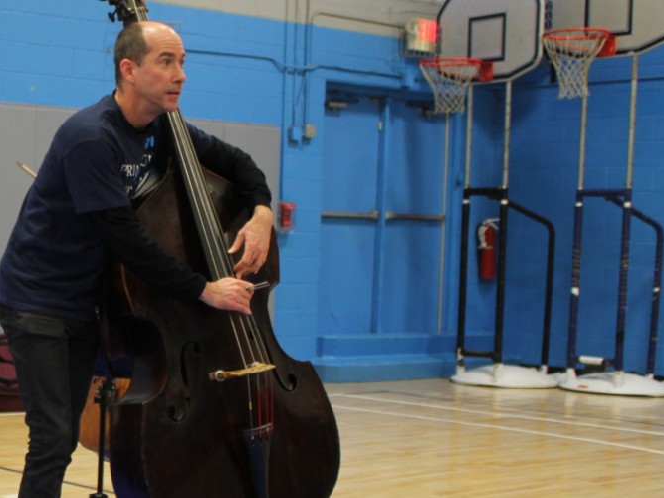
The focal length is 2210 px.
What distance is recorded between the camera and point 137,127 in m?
4.97

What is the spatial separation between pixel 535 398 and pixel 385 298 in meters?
2.21

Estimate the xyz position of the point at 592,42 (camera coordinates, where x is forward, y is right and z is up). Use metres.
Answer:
(13.12, 1.55, 1.23)

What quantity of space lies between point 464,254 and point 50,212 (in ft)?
31.5

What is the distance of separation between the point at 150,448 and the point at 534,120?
10.6 metres

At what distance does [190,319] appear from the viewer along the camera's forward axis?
16.4 feet

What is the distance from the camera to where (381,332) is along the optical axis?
48.2 ft

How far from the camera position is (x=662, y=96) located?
1395 centimetres

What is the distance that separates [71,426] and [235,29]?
27.3ft

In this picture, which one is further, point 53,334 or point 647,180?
point 647,180

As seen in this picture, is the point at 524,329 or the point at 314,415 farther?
the point at 524,329

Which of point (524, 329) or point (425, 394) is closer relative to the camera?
point (425, 394)

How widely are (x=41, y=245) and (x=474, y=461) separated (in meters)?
4.15

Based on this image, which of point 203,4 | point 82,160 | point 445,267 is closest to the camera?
point 82,160

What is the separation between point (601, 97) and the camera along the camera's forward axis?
14554mm

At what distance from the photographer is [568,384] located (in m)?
13.5

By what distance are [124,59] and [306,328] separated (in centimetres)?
879

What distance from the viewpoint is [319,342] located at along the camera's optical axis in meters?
13.8

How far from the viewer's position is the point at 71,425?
188 inches

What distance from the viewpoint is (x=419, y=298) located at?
15045mm

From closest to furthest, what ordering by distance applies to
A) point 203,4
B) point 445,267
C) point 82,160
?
point 82,160 < point 203,4 < point 445,267

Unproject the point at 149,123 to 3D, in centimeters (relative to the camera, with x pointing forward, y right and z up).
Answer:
(501, -41, 29)

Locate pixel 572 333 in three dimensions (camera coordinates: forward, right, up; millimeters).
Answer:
(13677, 1493, -521)
